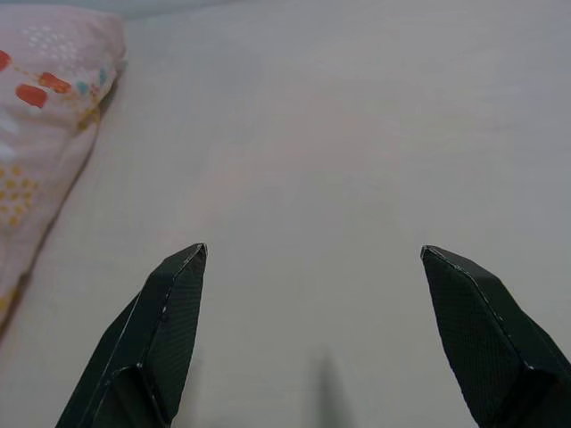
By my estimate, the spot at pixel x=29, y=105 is 35.6 cm from the camera.
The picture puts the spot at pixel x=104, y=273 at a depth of 28.1 cm.
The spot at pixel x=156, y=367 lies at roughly 7.0 cm from the camera.
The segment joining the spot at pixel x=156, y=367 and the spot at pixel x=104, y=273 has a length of 24.2 cm.
